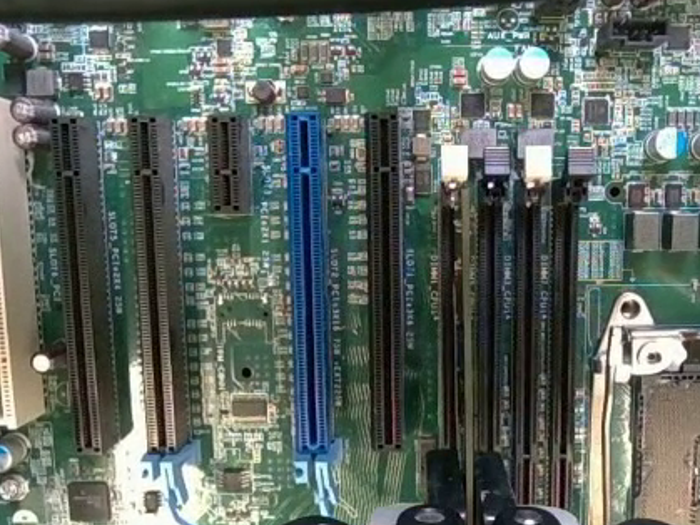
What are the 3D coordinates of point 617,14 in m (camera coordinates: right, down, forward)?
(0.071, -0.066, 0.172)

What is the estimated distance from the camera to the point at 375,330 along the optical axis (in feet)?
0.588

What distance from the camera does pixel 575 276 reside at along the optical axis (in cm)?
17.2

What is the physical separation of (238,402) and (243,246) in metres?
0.044

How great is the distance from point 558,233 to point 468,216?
2.5 cm

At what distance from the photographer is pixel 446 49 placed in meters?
0.177

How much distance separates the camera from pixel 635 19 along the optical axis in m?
0.164

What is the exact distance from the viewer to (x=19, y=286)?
0.182 meters

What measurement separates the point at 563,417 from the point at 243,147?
0.114 metres

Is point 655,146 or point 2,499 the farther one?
point 2,499

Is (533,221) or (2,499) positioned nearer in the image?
(533,221)

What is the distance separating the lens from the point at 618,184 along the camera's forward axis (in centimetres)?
17.6

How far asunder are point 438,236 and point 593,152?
0.149 ft

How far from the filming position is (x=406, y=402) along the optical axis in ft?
0.606

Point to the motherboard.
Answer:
(248, 341)

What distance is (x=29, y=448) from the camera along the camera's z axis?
19.4cm

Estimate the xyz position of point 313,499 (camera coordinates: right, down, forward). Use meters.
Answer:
(-0.011, 0.068, 0.188)
